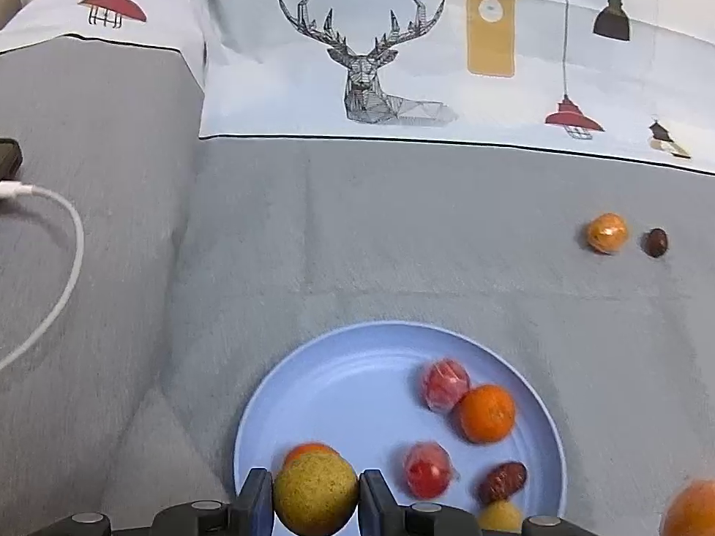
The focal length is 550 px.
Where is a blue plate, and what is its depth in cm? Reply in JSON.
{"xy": [334, 374], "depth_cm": 35.5}
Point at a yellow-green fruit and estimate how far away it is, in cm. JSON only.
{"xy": [314, 494], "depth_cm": 13.2}
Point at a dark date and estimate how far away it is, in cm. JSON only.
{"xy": [656, 241], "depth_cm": 43.7}
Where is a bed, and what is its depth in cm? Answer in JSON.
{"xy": [701, 374], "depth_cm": 36.6}
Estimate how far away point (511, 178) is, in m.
0.498
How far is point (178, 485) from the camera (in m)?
0.293
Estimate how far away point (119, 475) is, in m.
0.272
